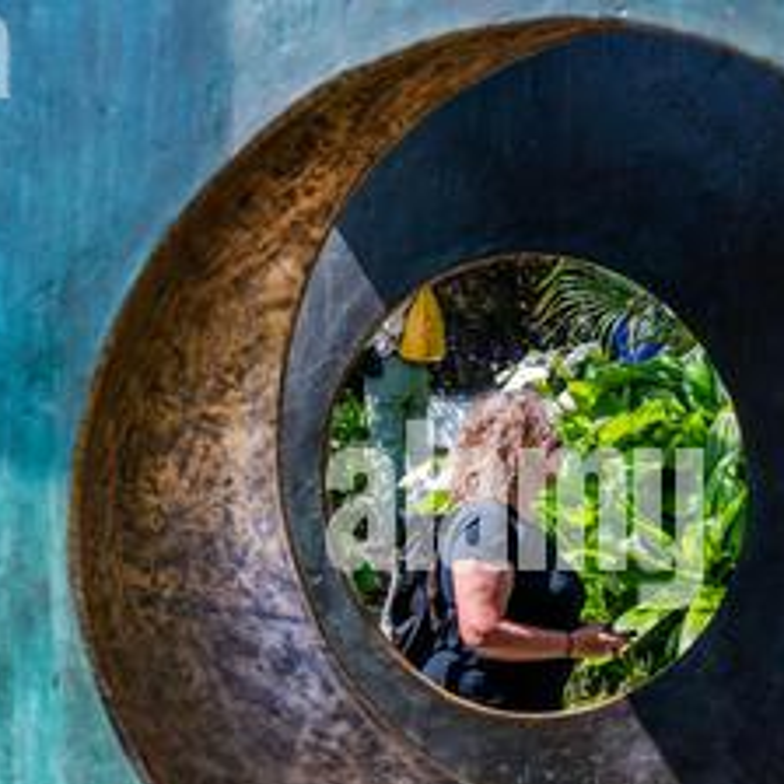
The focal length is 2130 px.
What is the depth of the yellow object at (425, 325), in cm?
939.8
